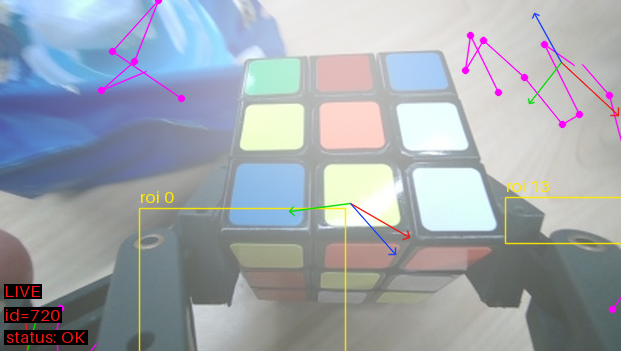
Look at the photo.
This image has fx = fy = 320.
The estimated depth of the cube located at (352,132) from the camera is 7.5 cm.
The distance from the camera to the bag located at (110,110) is 10.7 cm.
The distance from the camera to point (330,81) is 8.4 cm.
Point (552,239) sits 6.2 cm from the camera.
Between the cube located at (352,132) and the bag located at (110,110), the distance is 8.4 cm.
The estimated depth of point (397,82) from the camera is 8.2 cm.
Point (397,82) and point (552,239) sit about 4.9 cm from each other.
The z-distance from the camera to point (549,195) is 14.2 cm.
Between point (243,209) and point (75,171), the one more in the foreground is point (243,209).
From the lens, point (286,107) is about 8.0 cm away.
